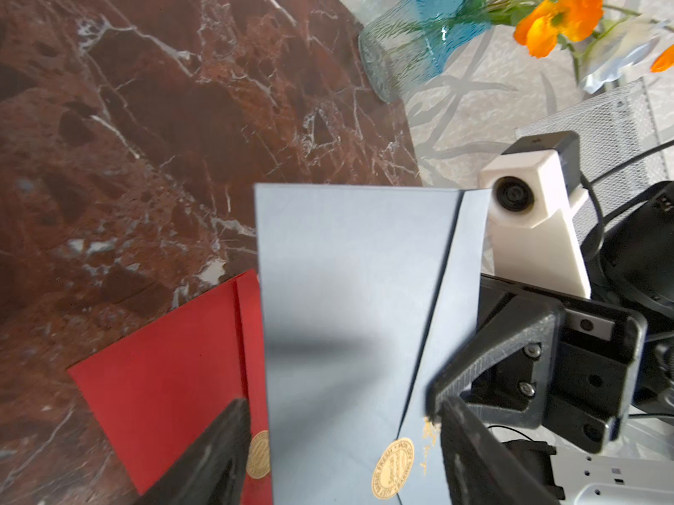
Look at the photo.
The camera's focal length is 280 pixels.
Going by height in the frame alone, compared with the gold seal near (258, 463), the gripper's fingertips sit higher.
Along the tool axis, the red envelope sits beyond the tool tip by 46 millimetres.
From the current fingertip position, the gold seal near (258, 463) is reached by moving 59 millimetres to the left, 119 millimetres down and 48 millimetres forward.
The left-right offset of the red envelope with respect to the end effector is 102 millimetres to the left.
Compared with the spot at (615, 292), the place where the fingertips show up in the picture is lower.
